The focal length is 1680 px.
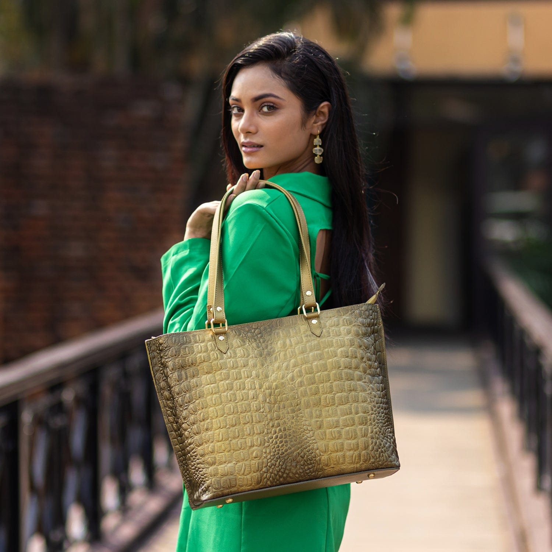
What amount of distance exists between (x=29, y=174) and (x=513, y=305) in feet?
12.7

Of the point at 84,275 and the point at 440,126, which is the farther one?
the point at 440,126

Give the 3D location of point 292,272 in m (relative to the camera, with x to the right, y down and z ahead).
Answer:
(0.03, -0.01, 2.98)

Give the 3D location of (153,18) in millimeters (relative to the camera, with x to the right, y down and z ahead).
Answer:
(-1130, -2381, 15500)

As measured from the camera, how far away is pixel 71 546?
7.13 metres

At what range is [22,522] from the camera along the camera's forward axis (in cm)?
579

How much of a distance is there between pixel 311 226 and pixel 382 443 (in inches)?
17.0

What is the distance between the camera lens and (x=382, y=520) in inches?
334

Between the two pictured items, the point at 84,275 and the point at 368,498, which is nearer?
the point at 368,498

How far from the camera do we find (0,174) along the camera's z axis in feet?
39.4

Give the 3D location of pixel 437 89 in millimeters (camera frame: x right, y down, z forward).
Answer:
(1866, -2160, 19404)

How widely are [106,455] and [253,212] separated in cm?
889

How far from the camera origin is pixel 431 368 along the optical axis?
17029mm

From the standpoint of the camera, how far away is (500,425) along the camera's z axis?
11.4 metres

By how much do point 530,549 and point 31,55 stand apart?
30.8 feet

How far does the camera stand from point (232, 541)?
120 inches

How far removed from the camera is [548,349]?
22.1ft

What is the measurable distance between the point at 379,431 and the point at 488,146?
56.5 ft

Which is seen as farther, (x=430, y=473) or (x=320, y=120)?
(x=430, y=473)

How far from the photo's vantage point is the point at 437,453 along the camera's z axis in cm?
1087

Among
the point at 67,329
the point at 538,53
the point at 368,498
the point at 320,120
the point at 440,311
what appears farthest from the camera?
the point at 440,311

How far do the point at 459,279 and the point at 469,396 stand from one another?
792 centimetres

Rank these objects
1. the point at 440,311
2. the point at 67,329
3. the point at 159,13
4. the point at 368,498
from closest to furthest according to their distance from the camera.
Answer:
the point at 368,498
the point at 67,329
the point at 159,13
the point at 440,311
